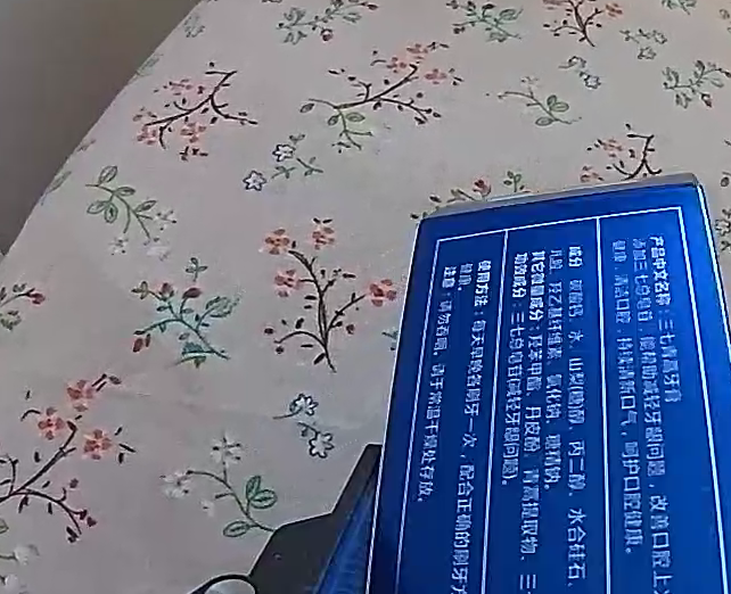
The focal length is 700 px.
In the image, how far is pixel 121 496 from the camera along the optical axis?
0.22 meters

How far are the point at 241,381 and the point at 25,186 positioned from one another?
1.045 feet

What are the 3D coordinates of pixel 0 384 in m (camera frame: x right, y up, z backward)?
(-0.136, -0.031, -0.232)

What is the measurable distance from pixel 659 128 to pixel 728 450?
10.65 inches

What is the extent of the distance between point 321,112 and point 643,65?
0.567 ft

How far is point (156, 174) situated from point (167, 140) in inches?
0.74

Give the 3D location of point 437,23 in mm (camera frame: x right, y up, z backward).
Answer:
(32, 141, -344)

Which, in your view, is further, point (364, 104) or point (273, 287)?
point (364, 104)

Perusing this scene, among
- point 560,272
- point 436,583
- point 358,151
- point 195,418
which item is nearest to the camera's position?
point 436,583

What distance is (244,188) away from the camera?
0.28 m

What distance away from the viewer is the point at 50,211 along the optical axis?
270 millimetres

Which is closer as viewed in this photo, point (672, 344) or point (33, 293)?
point (672, 344)

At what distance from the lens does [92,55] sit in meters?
0.48

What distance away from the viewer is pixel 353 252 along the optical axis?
0.898ft

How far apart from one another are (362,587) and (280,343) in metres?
0.16

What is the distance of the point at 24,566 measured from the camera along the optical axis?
0.675ft

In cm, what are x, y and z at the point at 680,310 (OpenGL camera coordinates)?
(5.0, -0.2, -10.4)

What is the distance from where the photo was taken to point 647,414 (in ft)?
0.32

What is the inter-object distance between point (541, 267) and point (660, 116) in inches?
9.69

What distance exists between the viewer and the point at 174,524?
0.718 ft

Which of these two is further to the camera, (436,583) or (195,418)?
(195,418)

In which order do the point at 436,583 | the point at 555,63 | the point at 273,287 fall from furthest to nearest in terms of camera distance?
the point at 555,63 > the point at 273,287 > the point at 436,583

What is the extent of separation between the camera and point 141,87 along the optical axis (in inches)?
12.14
